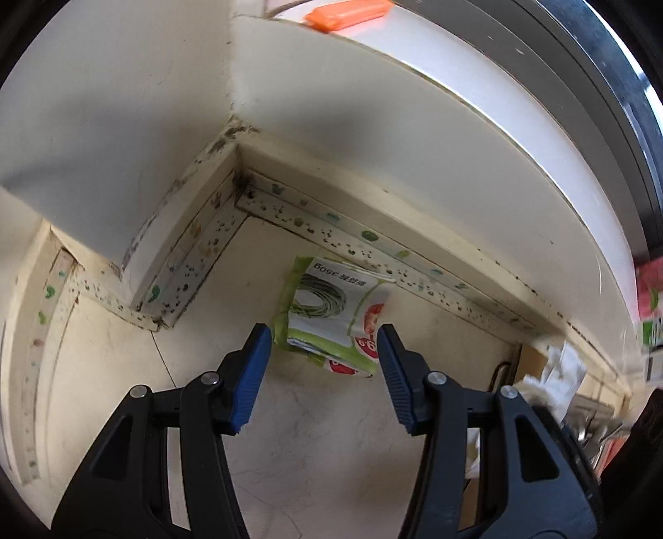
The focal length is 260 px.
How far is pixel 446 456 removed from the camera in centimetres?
4.8

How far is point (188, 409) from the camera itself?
0.210ft

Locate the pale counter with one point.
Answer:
(290, 415)

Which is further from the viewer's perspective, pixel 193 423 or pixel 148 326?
pixel 148 326

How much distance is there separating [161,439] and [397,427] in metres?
0.213

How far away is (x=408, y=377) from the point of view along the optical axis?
0.086 meters

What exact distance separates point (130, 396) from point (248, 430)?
0.497 ft

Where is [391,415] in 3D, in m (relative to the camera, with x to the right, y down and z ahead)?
(0.059, 0.139, 0.206)

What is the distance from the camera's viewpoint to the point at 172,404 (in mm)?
67

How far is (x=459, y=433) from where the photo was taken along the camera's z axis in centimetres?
5.4

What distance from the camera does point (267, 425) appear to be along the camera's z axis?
0.609 feet

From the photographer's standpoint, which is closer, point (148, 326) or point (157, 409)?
point (157, 409)

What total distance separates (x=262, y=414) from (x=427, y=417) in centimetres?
17.0

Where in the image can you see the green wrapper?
(332, 315)

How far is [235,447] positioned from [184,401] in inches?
6.14

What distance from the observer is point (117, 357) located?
172 millimetres

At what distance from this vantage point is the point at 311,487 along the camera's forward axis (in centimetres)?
16.5

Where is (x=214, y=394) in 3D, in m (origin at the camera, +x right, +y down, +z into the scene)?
(-0.039, 0.044, 0.074)
